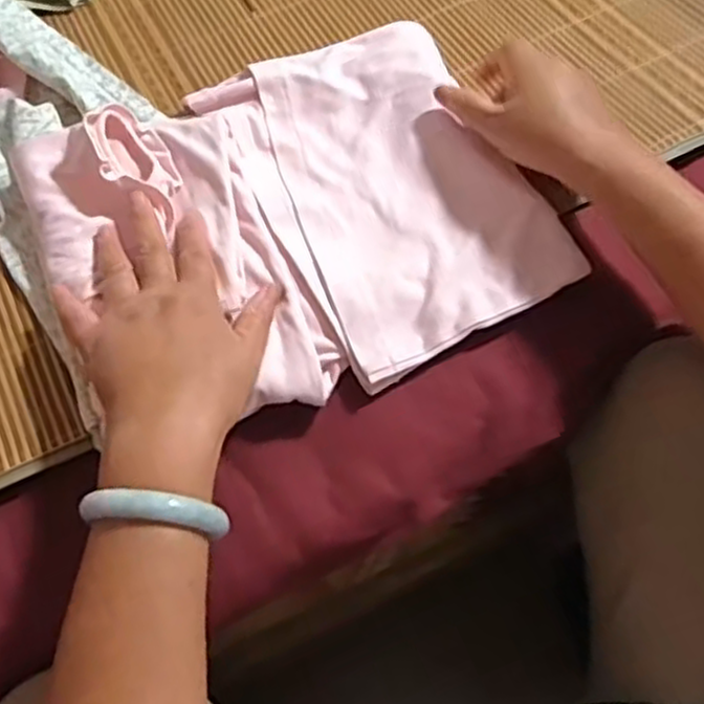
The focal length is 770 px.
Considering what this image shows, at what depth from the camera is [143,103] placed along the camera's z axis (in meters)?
0.574

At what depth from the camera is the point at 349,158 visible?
1.826ft

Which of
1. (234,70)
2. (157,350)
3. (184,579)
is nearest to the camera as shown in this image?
(184,579)

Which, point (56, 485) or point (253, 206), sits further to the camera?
point (253, 206)

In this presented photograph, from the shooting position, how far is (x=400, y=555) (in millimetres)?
618

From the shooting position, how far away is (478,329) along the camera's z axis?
498mm

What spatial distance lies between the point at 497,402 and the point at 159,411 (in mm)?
215

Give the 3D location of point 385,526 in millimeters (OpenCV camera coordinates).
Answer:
(17, 101, 492)

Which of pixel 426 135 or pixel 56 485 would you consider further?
pixel 426 135

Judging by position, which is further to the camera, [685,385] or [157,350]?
[685,385]

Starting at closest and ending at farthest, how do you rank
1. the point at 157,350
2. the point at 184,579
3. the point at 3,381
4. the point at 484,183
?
1. the point at 184,579
2. the point at 157,350
3. the point at 3,381
4. the point at 484,183

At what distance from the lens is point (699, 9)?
0.637 meters

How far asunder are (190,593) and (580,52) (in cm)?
50.9

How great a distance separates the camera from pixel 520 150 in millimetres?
504

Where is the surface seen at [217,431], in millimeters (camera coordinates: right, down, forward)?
(-72, 40, 413)

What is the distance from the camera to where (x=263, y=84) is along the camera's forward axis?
0.566 m

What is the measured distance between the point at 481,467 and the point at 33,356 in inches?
11.60

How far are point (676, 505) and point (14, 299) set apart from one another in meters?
0.437

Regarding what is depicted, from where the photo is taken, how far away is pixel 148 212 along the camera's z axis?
1.611 feet

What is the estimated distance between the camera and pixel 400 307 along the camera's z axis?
49.9cm

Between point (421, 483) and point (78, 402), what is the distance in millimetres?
216

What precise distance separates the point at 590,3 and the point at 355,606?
537mm

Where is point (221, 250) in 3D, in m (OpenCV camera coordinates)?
(-0.086, -0.067, 0.496)
